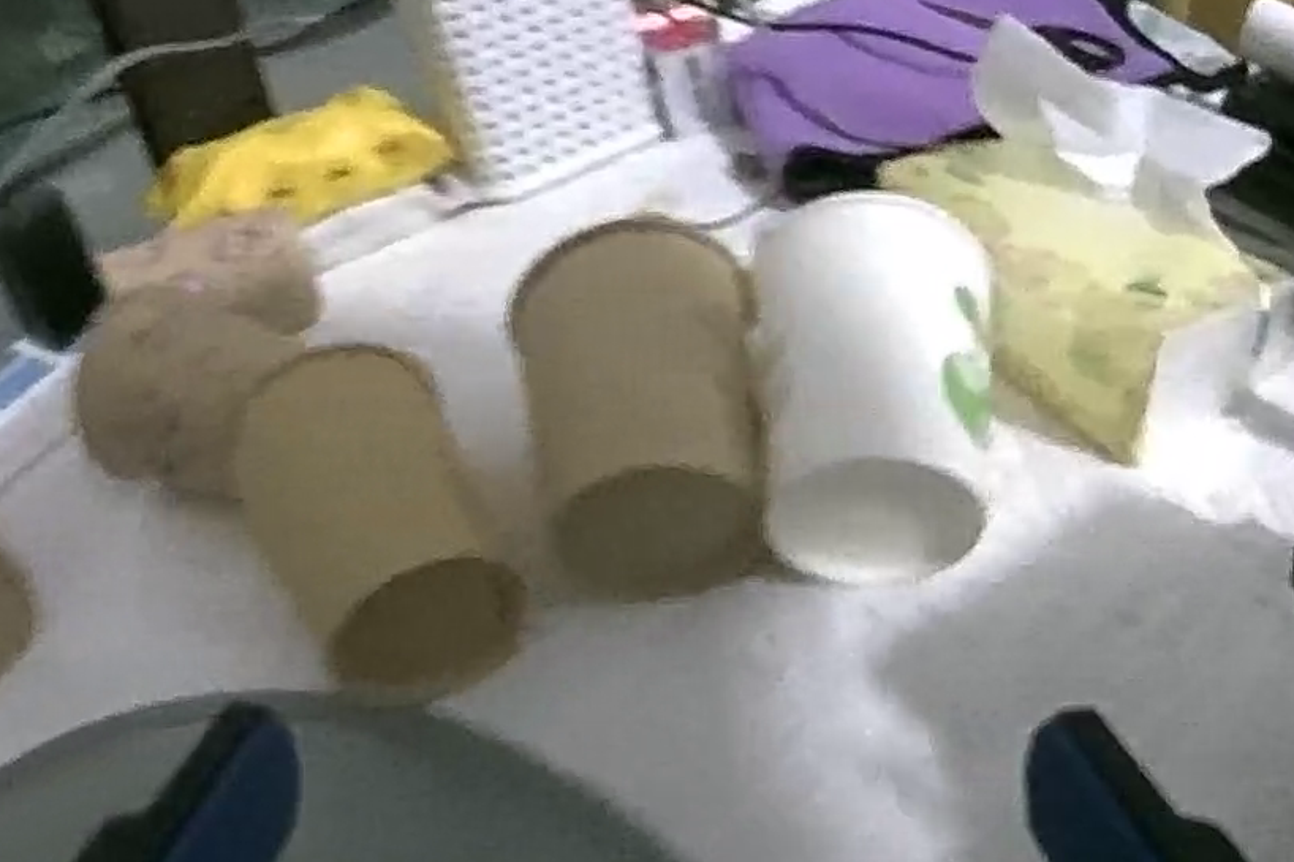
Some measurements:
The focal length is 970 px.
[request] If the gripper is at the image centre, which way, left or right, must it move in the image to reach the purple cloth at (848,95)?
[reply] right
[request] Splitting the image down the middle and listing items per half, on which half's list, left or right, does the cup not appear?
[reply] left
